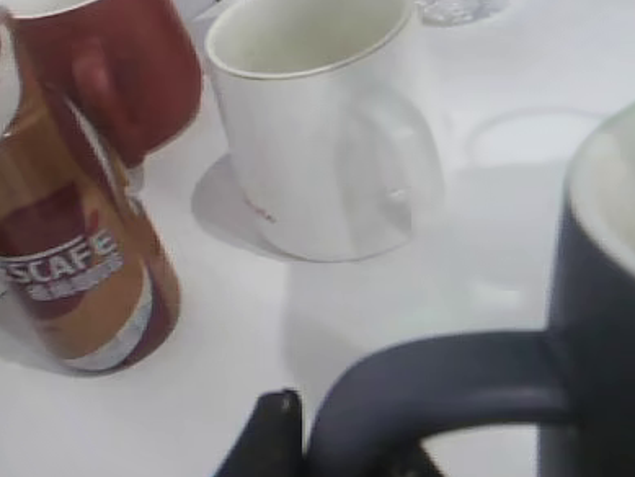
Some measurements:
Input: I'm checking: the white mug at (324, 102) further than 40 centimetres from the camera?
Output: No
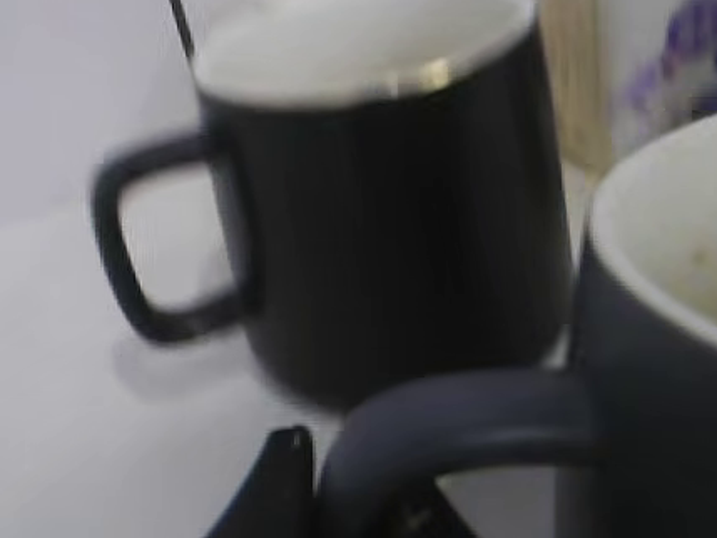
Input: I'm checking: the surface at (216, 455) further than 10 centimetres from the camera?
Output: Yes
